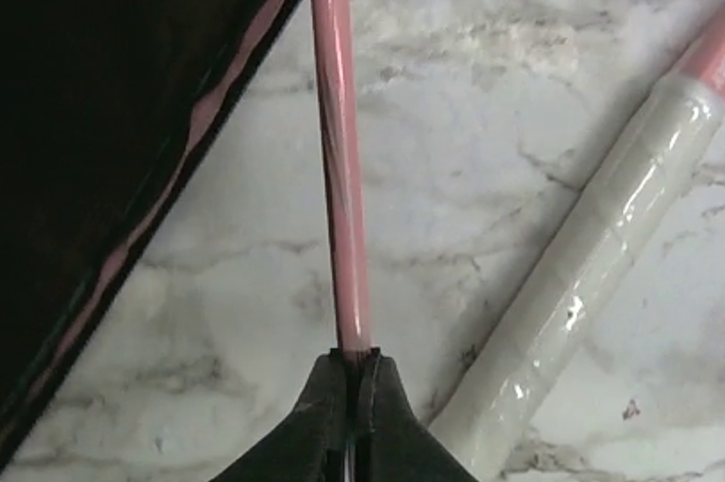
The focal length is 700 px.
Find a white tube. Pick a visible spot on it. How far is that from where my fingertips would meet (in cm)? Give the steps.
Where the fingertips would meet: at (361, 376), depth ≈ 14.9 cm
White tube: at (645, 172), depth ≈ 22.0 cm
Forward = object depth - fingertip depth = 22.0 - 14.9 = 7.1 cm
Right of the fingertips ≈ 8.6 cm
Down from the fingertips ≈ -5.5 cm
Total distance = √(forward² + right² + down²) = √(7.1² + 8.6² + (-5.5)²) = 12.4 cm
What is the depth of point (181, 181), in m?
0.208
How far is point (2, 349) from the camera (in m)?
0.209
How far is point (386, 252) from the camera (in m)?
0.229
